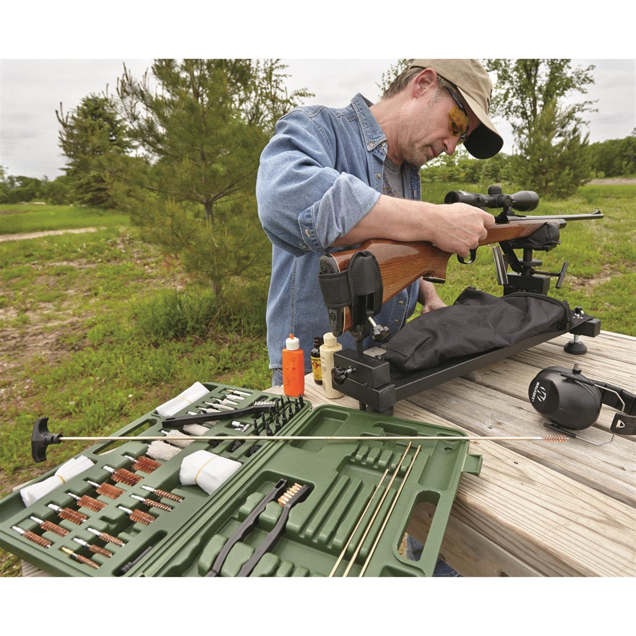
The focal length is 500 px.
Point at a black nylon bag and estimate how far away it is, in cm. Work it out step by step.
Position in the image: (475, 327)
Edges: (386, 349), (568, 305)
Size in pixels = sqrt((568 - 386)^2 + (349 - 305)^2) = 187 px
Physical size ≈ 46.0 cm
Distance from the camera = focal length * physical size / size in pixels = 500 * 46.0 / 187 = 123.0 cm
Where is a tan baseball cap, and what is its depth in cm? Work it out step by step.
Position in the image: (474, 98)
Edges: (451, 60), (495, 153)
Size in pixels = sqrt((495 - 451)^2 + (153 - 60)^2) = 103 px
Physical size ≈ 28.5 cm
Distance from the camera = focal length * physical size / size in pixels = 500 * 28.5 / 103 = 138.3 cm
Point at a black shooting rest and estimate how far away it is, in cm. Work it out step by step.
Position in the image: (404, 385)
Edges: (337, 389), (598, 333)
Size in pixels = sqrt((598 - 337)^2 + (389 - 333)^2) = 267 px
Physical size ≈ 56.4 cm
Distance from the camera = focal length * physical size / size in pixels = 500 * 56.4 / 267 = 105.6 cm
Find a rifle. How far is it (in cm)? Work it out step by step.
Position in the image: (429, 262)
Edges: (324, 297), (599, 211)
Size in pixels = sqrt((599 - 324)^2 + (297 - 211)^2) = 288 px
Physical size ≈ 63.5 cm
Distance from the camera = focal length * physical size / size in pixels = 500 * 63.5 / 288 = 110.2 cm
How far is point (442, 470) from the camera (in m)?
0.895
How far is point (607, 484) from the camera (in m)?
0.861
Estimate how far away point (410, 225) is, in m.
1.129
